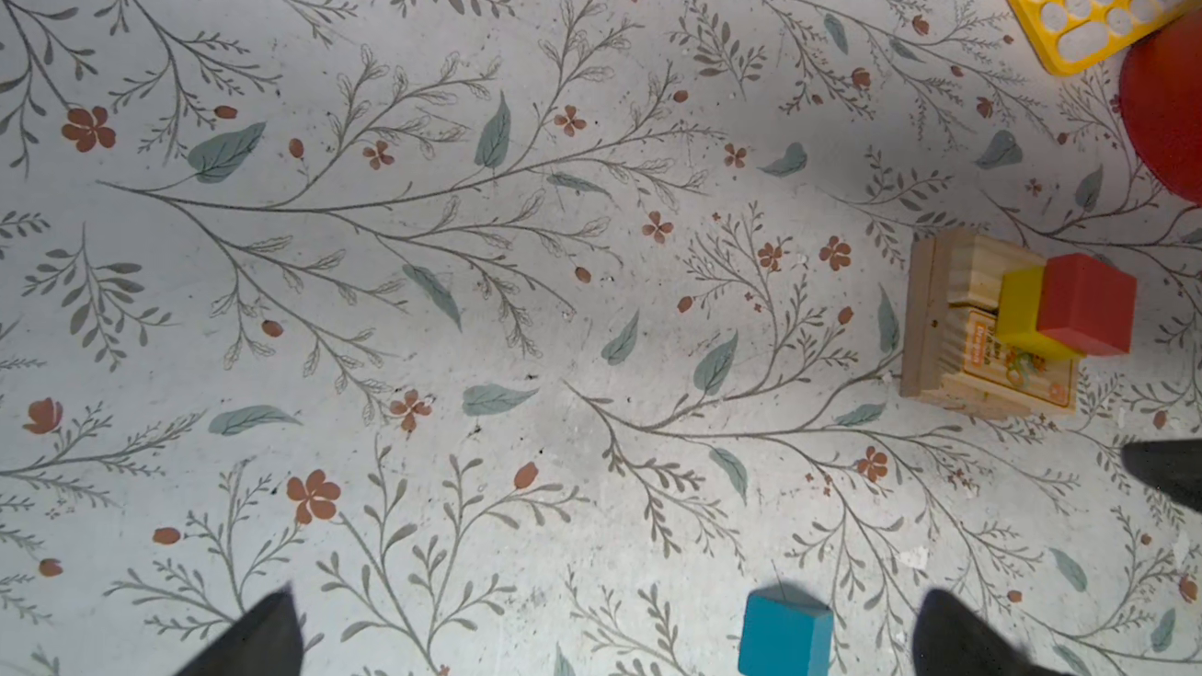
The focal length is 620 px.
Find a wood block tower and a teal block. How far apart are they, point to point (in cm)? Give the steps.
Wood block tower: pixel (966, 343), depth ≈ 26.8 cm
Teal block: pixel (786, 644), depth ≈ 25.8 cm
Difference across the image ≈ 14.1 cm
Depth difference = 26.8 - 25.8 = 1.0 cm
Straight-line distance = √(difference across the image² + depth difference²) = √(14.1² + 1.0²) = 14.1 cm
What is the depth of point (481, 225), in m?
0.275
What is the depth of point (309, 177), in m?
0.263
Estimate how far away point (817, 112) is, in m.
0.324
